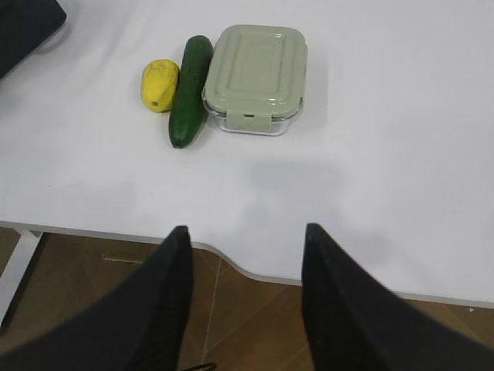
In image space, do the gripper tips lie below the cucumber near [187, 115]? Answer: Yes.
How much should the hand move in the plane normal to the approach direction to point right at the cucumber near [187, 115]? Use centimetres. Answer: Left by 5.7cm, down by 4.3cm.
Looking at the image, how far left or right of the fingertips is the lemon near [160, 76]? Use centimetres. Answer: Left by 9.0cm.
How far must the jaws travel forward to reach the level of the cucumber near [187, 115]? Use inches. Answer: 12.0in.
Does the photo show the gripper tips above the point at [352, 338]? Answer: Yes.
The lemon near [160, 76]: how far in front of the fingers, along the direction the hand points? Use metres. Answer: 0.340m.
